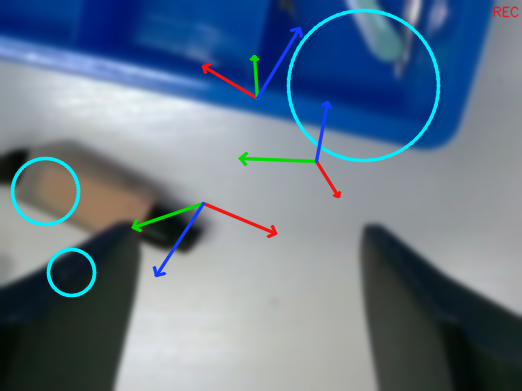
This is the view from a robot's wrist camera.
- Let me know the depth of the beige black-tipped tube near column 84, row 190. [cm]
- 31.3 centimetres.
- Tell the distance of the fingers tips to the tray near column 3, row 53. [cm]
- 16.0 centimetres.
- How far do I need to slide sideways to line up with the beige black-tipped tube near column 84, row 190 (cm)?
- 9.3 centimetres to the left.
